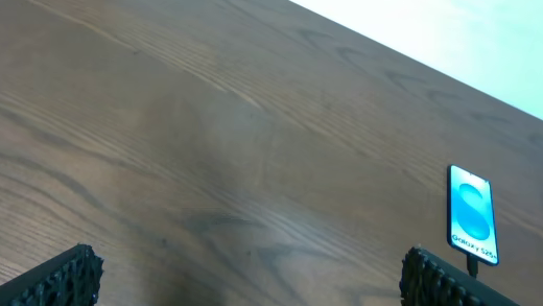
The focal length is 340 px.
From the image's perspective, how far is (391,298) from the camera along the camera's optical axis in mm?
418

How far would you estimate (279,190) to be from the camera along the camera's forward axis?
0.451 meters

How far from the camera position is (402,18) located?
0.693m

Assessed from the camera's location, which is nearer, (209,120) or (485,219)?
(209,120)

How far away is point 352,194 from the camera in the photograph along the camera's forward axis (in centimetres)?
48.8

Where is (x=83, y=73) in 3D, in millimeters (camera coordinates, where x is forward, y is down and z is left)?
(452, -110, 261)

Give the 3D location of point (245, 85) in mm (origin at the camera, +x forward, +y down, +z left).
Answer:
(541, -109, 42)

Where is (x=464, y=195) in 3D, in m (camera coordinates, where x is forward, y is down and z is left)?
(0.549, 0.067, -0.302)

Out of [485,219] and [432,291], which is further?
[485,219]

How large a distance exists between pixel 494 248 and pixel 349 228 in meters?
0.231

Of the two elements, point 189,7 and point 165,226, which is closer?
point 165,226

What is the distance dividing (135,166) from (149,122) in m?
0.070

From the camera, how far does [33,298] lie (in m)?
0.066

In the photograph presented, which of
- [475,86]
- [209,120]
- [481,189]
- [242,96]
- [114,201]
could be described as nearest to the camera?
[114,201]

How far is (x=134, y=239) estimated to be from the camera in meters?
0.357

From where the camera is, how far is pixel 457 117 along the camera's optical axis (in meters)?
0.683

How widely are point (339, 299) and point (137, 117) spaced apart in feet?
1.109

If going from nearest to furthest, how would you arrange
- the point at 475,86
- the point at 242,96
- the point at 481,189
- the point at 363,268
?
the point at 363,268 → the point at 242,96 → the point at 481,189 → the point at 475,86

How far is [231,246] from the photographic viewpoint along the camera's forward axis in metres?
0.387

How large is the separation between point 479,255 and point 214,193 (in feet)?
1.254

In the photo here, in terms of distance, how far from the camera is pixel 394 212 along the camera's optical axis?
495 mm

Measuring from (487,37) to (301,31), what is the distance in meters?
0.368

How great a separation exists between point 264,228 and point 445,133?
1.377 feet
